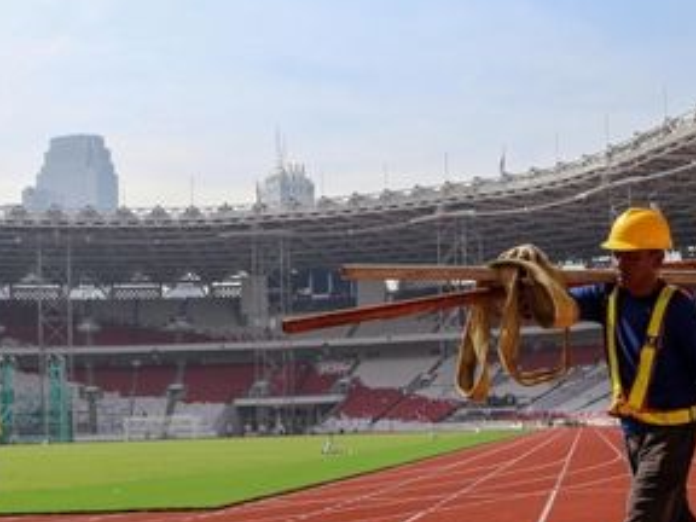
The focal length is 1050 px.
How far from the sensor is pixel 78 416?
73.5 metres

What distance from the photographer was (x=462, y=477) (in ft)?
68.6

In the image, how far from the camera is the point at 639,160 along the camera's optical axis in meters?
52.1

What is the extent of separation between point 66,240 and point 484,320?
72087 mm

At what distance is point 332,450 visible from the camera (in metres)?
37.5

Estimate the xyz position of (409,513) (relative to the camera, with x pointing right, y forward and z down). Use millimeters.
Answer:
(830, 13746, 3388)

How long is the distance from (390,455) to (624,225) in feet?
90.4

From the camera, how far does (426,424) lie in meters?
70.8

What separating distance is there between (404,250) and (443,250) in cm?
470

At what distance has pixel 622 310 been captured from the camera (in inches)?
204

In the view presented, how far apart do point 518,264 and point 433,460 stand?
24.4 metres

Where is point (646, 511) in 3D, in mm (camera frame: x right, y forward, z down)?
(1463, 4916, 1222)

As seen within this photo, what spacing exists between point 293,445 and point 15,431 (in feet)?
82.1

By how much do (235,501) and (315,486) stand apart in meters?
3.37

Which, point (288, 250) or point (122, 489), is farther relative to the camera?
point (288, 250)

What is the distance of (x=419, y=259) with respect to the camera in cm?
7631

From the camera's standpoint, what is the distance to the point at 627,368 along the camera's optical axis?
5.14m

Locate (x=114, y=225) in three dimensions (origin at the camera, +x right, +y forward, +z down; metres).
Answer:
(-15.31, 72.57, -2.09)

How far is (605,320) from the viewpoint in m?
5.25
